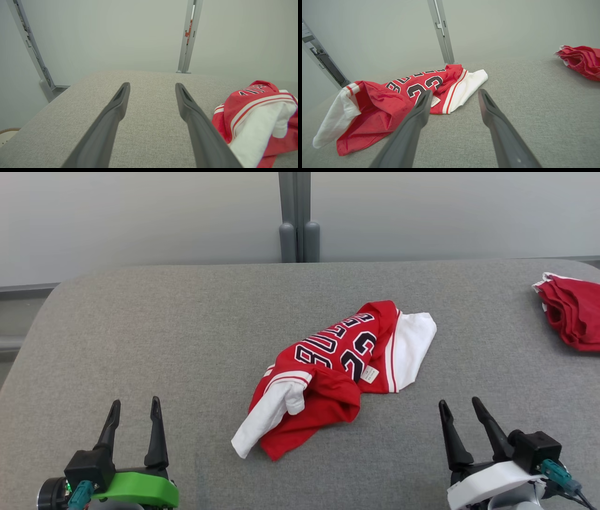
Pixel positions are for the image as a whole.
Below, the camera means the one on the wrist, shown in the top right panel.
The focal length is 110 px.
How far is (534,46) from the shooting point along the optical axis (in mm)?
659

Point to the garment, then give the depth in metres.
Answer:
[401, 98], 0.215 metres

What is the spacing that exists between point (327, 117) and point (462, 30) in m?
0.678

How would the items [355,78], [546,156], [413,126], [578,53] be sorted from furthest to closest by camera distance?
[355,78]
[578,53]
[546,156]
[413,126]

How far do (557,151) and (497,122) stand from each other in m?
0.150

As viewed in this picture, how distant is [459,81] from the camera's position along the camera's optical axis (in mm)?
305

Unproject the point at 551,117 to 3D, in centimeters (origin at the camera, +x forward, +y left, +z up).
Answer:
(18.5, -16.7, -5.6)

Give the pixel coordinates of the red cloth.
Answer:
[581, 60]

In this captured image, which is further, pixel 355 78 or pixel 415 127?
pixel 355 78

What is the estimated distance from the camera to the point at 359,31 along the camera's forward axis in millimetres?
786

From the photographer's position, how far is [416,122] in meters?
0.075

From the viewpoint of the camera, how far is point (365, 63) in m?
0.934

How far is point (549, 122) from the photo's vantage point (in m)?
0.180

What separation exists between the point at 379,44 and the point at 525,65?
0.909m

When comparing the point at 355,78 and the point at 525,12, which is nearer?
the point at 525,12

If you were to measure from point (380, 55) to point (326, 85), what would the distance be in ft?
1.394

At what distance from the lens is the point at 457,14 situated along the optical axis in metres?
0.636

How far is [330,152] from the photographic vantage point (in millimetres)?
232

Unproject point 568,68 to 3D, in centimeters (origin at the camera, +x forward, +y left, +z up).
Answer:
(28.0, -29.8, 3.9)
